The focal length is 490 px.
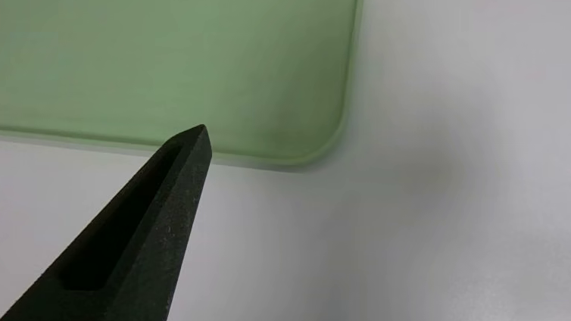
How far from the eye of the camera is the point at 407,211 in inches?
10.32

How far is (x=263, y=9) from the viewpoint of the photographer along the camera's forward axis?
12.08 inches

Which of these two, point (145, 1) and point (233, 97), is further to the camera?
point (145, 1)

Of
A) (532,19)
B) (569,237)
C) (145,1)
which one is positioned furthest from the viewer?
(145,1)

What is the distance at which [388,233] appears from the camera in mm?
264

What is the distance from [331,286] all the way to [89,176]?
0.171 metres

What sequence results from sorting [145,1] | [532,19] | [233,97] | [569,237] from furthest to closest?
1. [145,1]
2. [233,97]
3. [532,19]
4. [569,237]

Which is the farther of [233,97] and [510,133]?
[233,97]

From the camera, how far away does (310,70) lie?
0.955 ft

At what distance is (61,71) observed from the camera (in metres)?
0.348

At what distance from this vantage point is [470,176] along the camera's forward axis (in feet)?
0.834

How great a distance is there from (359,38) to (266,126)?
7.6cm

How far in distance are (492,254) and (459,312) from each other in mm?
35

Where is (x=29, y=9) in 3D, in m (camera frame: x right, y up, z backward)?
(-0.174, 0.104, -0.365)

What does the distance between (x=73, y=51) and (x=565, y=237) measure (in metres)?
0.324

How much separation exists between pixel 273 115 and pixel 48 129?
0.155 meters

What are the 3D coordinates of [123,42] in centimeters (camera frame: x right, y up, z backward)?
(-10.4, 7.7, -33.6)

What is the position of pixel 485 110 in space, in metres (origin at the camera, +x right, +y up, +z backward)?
(0.109, 0.027, -0.256)

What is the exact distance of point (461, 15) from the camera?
10.55 inches

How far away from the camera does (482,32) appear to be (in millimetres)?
263

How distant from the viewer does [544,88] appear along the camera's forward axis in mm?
247

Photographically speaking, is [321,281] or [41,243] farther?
[41,243]

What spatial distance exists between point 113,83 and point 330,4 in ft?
0.488
